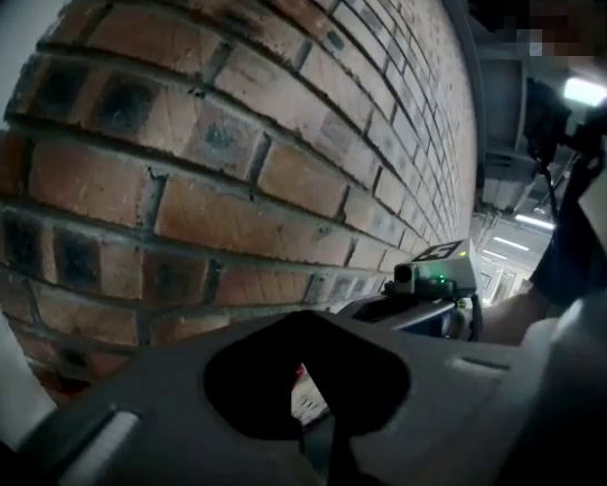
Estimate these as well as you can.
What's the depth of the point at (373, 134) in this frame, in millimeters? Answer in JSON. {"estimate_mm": 206}
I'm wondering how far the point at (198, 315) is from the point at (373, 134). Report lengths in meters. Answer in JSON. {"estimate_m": 0.312}
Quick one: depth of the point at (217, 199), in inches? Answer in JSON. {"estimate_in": 5.0}
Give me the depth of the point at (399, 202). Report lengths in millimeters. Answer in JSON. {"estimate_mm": 310}
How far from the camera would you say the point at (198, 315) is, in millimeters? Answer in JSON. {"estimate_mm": 148}
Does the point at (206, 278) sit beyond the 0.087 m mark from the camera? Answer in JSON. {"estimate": true}
